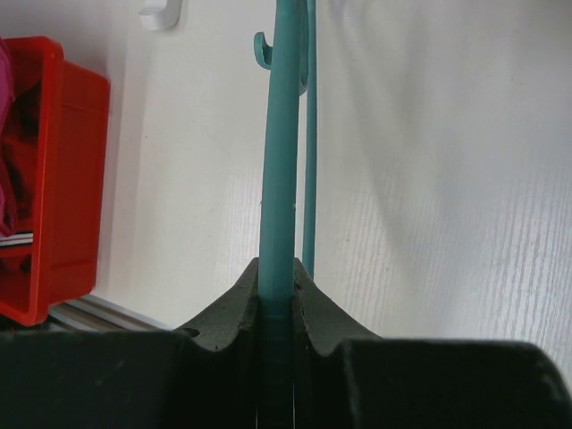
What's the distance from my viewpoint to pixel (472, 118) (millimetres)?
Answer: ~248 mm
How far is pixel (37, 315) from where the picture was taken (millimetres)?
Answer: ~355 mm
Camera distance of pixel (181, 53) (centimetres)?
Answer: ~35.8 cm
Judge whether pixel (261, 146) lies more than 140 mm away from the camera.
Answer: Yes
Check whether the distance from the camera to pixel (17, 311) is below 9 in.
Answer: No
